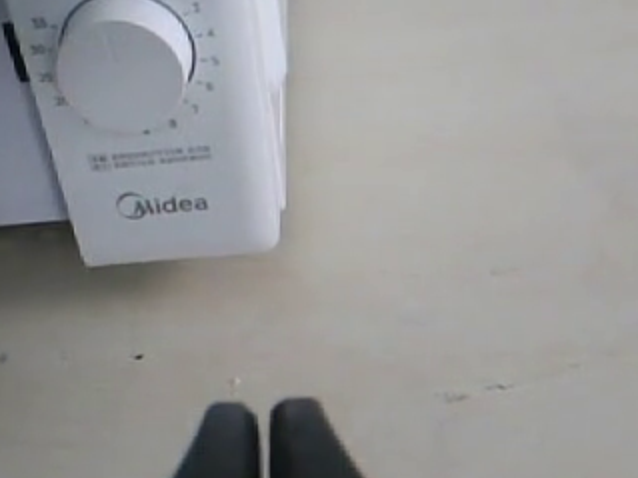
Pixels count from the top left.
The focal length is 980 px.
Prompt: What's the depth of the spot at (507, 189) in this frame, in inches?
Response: 17.4 inches or so.

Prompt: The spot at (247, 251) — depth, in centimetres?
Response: 39.0 centimetres or so.

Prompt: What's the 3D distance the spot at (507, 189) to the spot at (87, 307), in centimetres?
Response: About 19.0 centimetres apart.

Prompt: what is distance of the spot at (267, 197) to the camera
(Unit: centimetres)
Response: About 37.9 centimetres from the camera.

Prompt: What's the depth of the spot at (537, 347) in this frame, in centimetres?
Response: I'd estimate 36.5 centimetres.

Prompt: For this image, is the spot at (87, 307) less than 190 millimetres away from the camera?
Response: No

